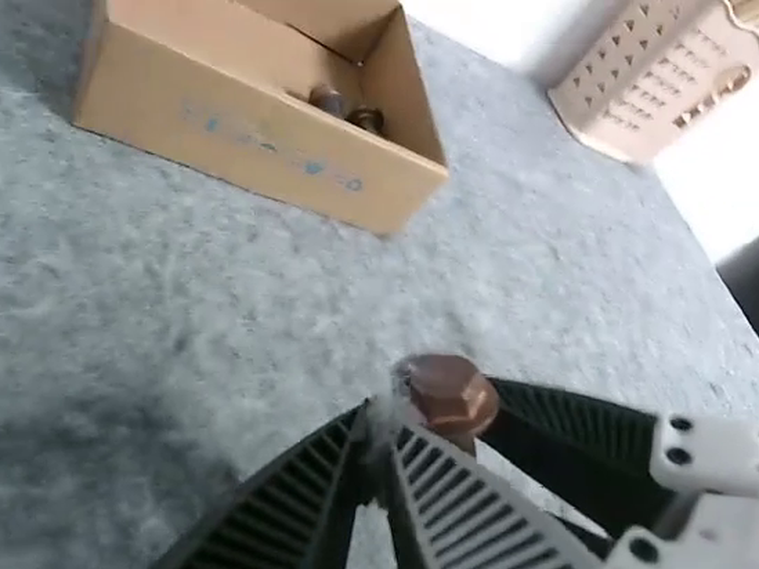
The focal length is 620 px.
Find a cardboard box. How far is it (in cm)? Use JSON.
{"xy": [232, 122], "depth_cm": 24.9}
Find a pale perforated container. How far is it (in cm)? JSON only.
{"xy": [658, 62], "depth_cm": 55.0}
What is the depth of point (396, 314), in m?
0.296
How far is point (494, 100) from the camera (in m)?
0.525
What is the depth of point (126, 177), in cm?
24.2
